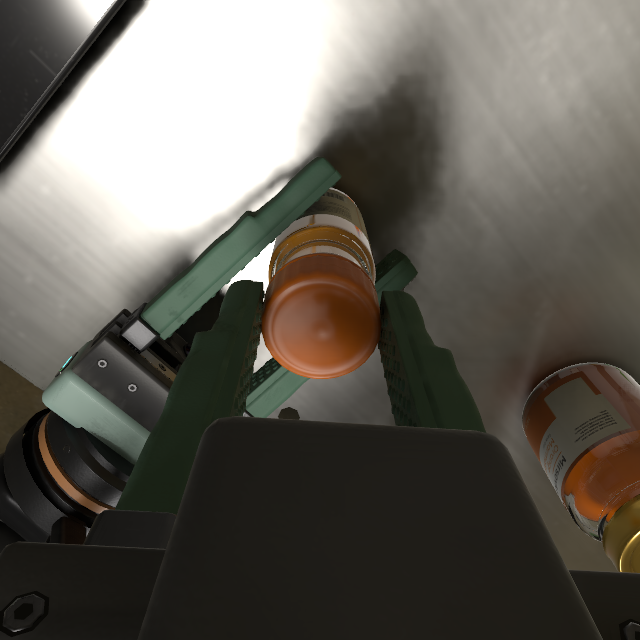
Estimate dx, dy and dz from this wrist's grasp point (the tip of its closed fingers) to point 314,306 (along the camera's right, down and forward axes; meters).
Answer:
(-0.002, 0.000, -0.018)

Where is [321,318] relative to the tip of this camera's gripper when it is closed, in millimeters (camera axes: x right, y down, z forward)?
(0, 4, -16)

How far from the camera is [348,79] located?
0.229 metres

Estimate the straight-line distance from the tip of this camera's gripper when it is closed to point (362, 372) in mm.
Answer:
140

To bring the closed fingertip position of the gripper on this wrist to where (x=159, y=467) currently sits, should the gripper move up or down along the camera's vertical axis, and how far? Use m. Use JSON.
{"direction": "down", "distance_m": 0.030}

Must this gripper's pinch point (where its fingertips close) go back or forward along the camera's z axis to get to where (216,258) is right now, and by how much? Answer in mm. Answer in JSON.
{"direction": "forward", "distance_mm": 30}

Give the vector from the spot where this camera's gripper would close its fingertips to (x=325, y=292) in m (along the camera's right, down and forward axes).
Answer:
(0.001, -0.004, -0.020)

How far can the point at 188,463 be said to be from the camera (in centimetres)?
8.7

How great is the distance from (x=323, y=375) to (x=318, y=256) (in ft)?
0.127

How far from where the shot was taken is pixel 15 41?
20.6cm

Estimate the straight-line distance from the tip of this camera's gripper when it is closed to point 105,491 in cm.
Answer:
11.8

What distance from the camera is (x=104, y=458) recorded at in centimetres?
19.9

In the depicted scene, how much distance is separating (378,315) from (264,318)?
0.035 m

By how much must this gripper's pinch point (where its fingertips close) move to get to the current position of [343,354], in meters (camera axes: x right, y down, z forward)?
(0.007, 0.015, -0.010)

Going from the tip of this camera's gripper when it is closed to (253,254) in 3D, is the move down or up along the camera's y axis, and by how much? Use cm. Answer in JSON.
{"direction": "up", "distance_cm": 2.3}

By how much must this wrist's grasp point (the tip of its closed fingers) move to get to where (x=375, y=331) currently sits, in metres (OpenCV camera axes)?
(0.017, 0.008, -0.014)

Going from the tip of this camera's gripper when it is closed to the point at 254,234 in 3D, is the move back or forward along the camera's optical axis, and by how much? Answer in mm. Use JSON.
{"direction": "forward", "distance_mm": 29}

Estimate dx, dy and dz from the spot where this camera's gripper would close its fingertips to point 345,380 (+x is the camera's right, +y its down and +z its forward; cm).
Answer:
(1.5, 4.1, 13.6)

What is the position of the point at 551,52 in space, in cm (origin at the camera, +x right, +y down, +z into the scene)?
(10.5, -12.1, 22.4)

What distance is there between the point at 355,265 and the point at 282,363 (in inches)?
1.57
